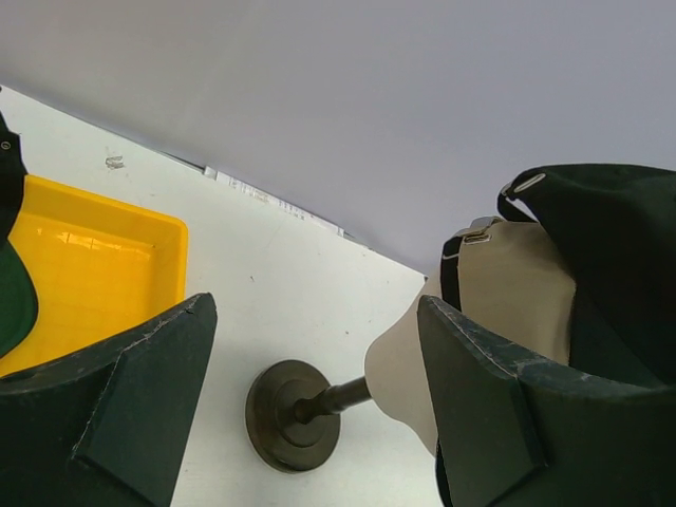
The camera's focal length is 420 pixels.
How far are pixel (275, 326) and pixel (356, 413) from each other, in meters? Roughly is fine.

0.20 m

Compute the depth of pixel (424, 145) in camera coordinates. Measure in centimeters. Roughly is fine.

72 cm

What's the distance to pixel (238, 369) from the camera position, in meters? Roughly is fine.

0.58 m

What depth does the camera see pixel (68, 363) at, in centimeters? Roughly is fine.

8 cm

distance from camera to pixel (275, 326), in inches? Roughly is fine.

26 in

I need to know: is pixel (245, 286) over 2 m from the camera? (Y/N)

N

